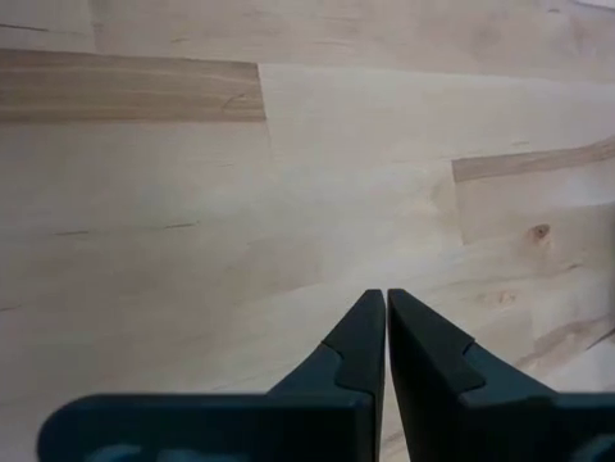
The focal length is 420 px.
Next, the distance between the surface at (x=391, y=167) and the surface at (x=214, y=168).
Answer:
About 8.0 centimetres apart.
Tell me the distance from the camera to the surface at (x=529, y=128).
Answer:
The surface at (x=529, y=128) sits about 23.4 centimetres away.
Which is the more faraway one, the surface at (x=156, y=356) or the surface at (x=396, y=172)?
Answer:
The surface at (x=396, y=172), I'd say.
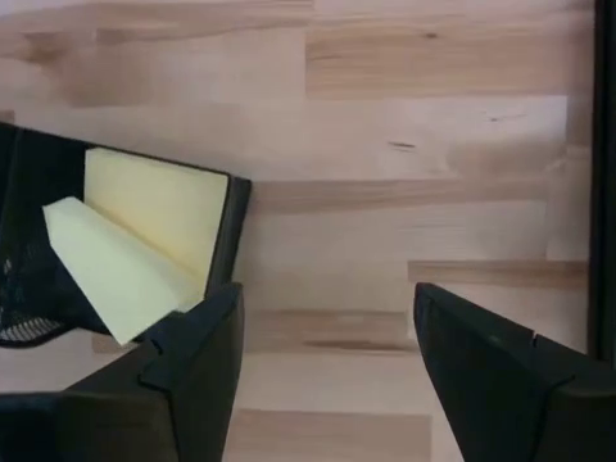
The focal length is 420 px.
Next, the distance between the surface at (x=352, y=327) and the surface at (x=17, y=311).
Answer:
About 17.4 centimetres apart.
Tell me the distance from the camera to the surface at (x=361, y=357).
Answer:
The surface at (x=361, y=357) sits about 23.5 centimetres away.
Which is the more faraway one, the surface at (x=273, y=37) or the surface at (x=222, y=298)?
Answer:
The surface at (x=273, y=37), I'd say.
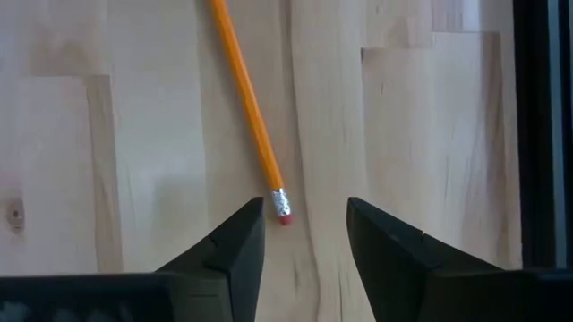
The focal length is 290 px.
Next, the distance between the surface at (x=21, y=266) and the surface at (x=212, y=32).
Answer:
About 15.1 centimetres apart.
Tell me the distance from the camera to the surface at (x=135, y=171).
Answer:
The surface at (x=135, y=171) sits about 14.9 centimetres away.
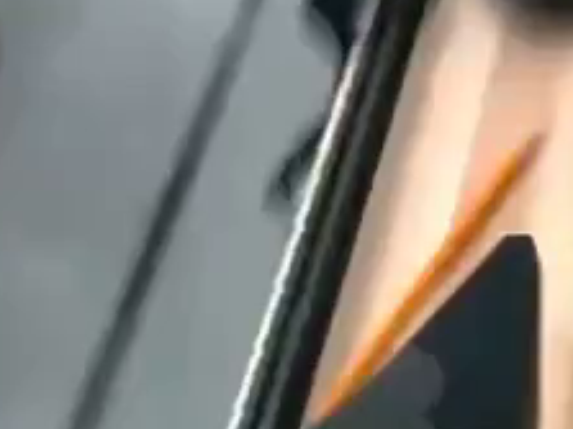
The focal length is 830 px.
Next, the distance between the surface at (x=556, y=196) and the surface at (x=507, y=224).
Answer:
About 2.7 centimetres apart.
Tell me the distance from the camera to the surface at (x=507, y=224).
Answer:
The surface at (x=507, y=224) sits about 38.6 centimetres away.
